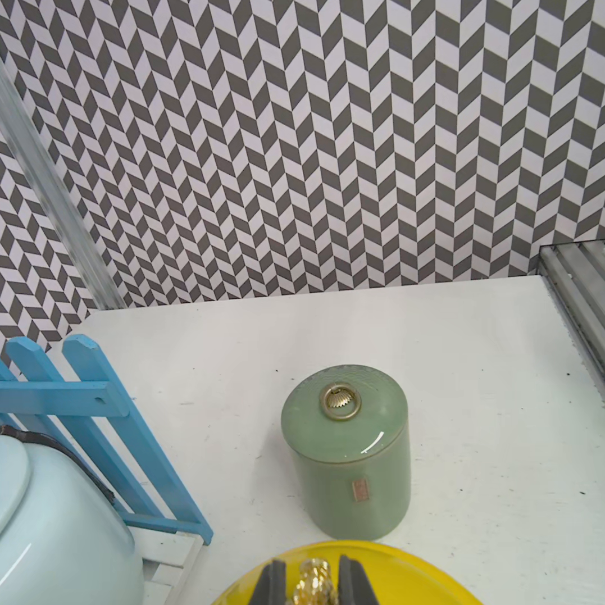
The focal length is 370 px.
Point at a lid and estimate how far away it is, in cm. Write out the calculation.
Position in the image: (345, 410)
Endpoints: (282, 414), (407, 414)
Apparent size = 407 - 282 = 125 px
Physical size ~ 7.5 cm
Depth = focal length * physical size / apparent size = 370 * 7.5 / 125 = 22.2 cm
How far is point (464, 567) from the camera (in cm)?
23.0
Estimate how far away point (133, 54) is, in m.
0.493
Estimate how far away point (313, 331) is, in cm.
46.3
